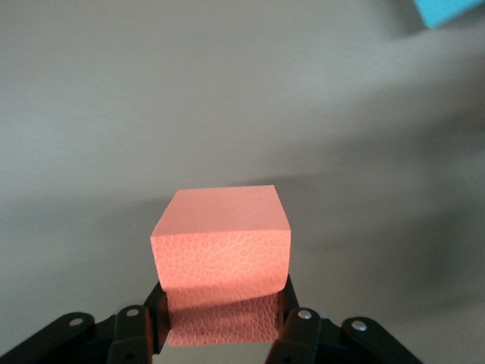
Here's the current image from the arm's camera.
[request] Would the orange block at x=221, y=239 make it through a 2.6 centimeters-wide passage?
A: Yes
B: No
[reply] B: No
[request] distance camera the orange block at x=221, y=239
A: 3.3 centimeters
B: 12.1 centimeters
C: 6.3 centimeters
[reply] B: 12.1 centimeters
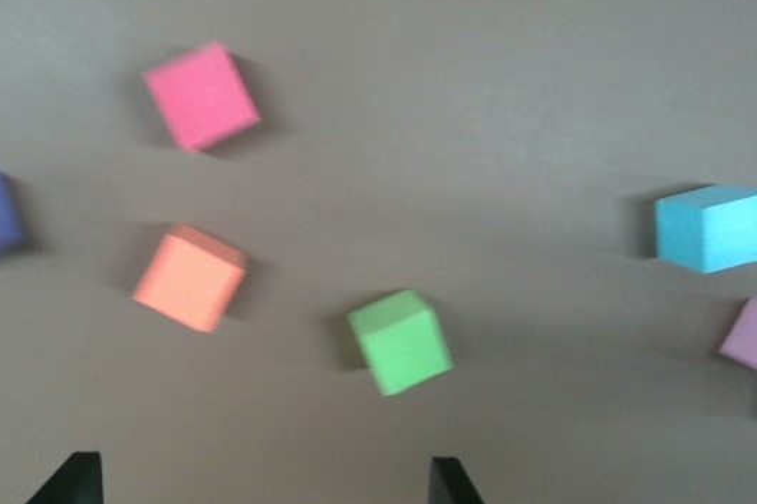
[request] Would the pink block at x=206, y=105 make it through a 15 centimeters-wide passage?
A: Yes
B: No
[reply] A: Yes
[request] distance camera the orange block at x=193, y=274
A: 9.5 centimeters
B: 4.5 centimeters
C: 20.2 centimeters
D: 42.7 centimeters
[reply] D: 42.7 centimeters
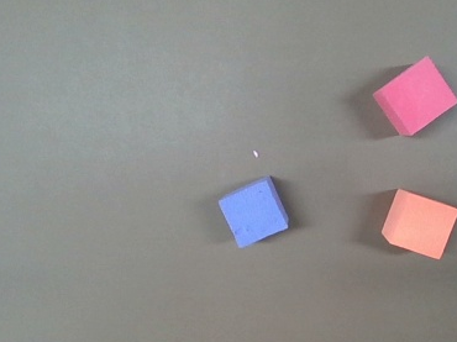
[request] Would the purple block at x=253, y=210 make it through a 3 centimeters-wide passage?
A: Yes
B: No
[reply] B: No
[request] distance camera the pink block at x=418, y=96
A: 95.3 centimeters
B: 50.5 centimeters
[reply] B: 50.5 centimeters
